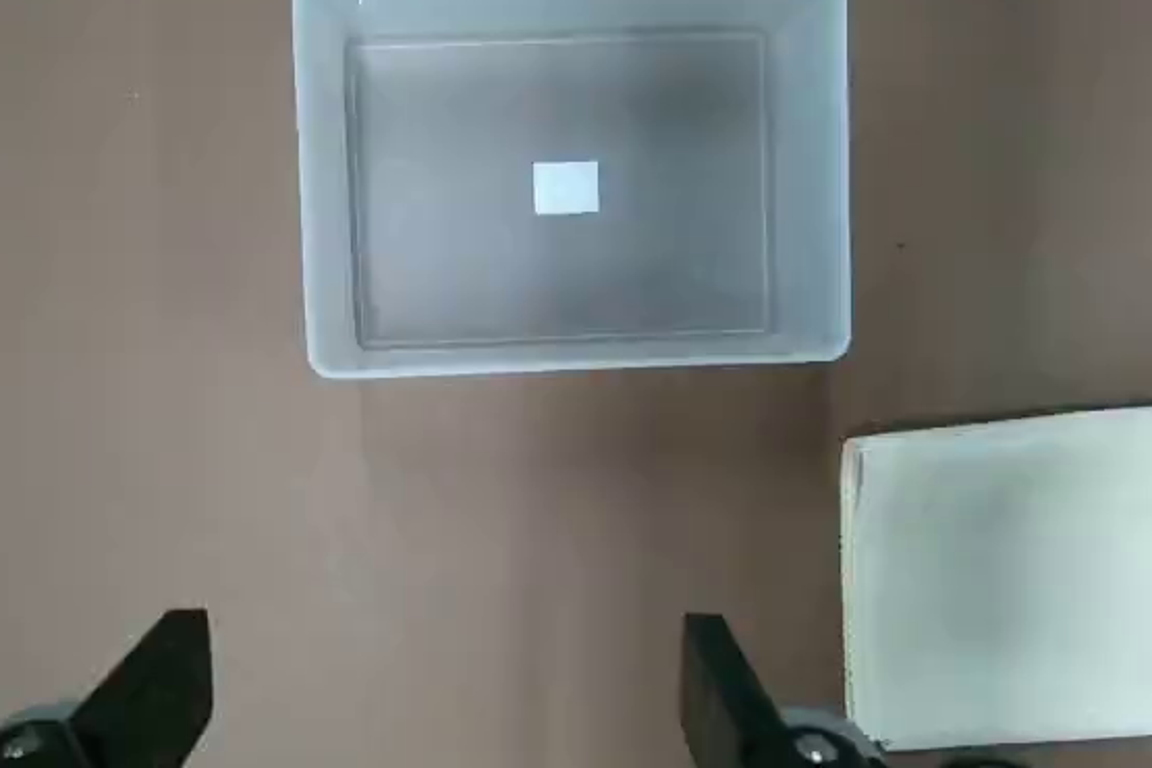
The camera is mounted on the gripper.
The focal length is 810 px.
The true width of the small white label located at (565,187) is 0.044 m.
